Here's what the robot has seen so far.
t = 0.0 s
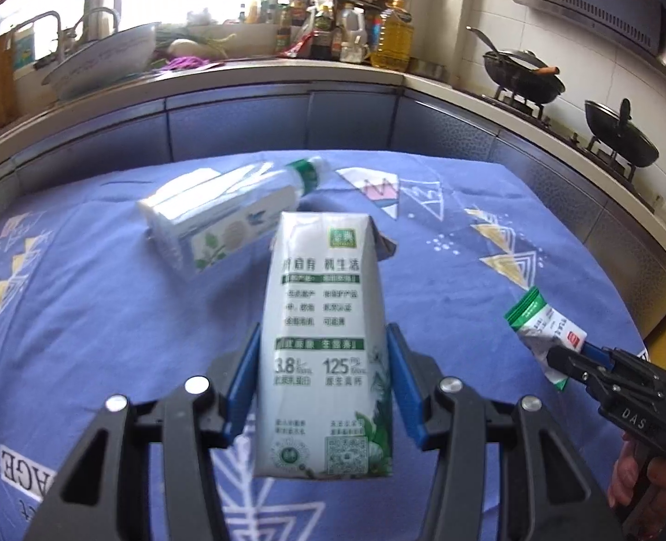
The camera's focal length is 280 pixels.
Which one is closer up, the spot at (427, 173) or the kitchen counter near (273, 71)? The spot at (427, 173).
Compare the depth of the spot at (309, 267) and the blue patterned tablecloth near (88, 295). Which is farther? The blue patterned tablecloth near (88, 295).
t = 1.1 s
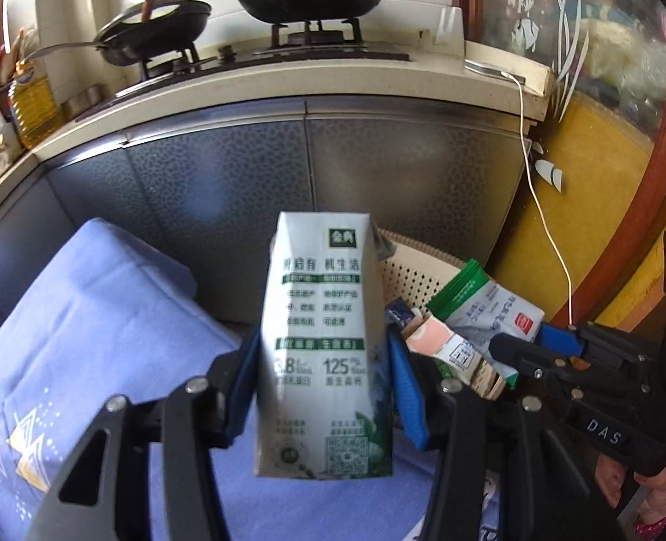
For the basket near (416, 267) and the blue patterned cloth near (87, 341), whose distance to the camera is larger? The basket.
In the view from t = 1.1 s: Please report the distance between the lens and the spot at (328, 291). ~4.3 in.
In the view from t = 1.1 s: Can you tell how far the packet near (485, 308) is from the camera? ~6.3 in.
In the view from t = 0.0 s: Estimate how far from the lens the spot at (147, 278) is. ~8.5 in.
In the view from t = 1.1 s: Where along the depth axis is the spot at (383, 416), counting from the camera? ~3.5 in.
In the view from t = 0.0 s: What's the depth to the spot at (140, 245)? ~9.5 in.
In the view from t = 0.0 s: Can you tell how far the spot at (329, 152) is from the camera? ~16.4 in.
